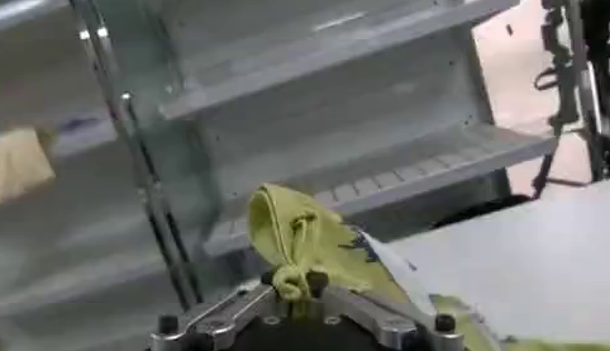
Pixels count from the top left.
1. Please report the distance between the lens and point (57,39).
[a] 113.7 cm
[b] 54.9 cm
a
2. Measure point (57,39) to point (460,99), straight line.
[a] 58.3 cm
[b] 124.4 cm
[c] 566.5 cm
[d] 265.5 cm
b
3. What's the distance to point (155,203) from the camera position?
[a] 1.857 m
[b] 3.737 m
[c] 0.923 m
c
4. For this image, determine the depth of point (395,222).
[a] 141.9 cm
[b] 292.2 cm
a
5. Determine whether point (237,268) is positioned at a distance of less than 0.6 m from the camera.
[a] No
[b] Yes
a
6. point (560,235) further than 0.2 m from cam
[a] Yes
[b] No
a
